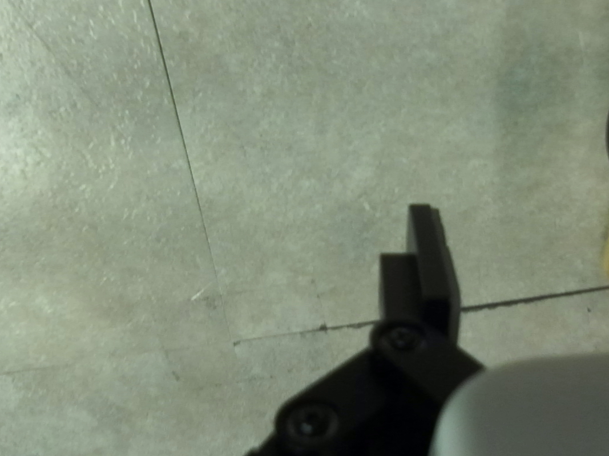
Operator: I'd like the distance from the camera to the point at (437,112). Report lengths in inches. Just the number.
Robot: 9
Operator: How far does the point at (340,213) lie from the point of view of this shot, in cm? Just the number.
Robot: 24
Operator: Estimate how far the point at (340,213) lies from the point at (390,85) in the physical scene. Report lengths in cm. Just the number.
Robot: 6
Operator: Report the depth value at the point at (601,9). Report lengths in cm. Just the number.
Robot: 20
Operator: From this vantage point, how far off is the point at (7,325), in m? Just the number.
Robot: 0.26
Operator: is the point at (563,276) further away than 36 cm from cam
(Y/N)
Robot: N
